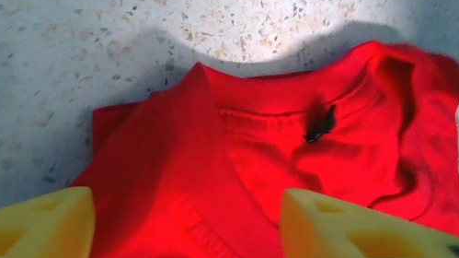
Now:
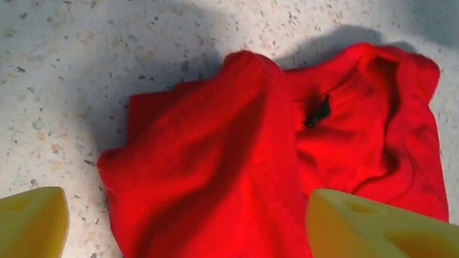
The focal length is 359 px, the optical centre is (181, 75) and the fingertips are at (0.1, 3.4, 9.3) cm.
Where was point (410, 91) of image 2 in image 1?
[428, 97]
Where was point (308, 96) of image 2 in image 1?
[310, 106]
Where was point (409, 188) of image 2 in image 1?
[428, 206]
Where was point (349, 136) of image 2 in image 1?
[357, 151]
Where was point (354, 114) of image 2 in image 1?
[363, 126]
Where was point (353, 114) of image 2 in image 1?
[362, 126]
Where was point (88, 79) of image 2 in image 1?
[50, 80]
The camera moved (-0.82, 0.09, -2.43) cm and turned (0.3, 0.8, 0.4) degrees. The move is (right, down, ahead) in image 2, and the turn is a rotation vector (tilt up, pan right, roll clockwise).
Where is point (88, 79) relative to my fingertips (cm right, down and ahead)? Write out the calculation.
Same point in image 1: (50, 80)
Lens distortion: small
Corrected for the turn = (50, 80) rotated by (-0.3, -0.8, -0.4) degrees = (44, 83)
Disparity in x = 44 - 88 = -44 px
Pixels from centre = 44 - 181 = -137 px
Depth = (focal length · move right - pixels from centre · move ahead) / disparity = (359 · (-0.82) - (-137) · (-2.43)) / (-44) = (-294.38 - 332.91) / (-44) = -627.29 / (-44) = 14.3 cm
Right of the camera = (x - centre x) · depth / focal length = (88 - 181) · 14.3 / 359 = -3.7 cm
Down from the camera = (y - centre y) · depth / focal length = (79 - 75) · 14.3 / 359 = 0.2 cm
From the fingertips = (right, down, depth) - fingertips = (-3.7, 0.2, 14.3) - (0.1, 3.4, 9.3) = (-3.8, -3.2, 5.0) cm
If I closed now, would that point be between the fingertips? no
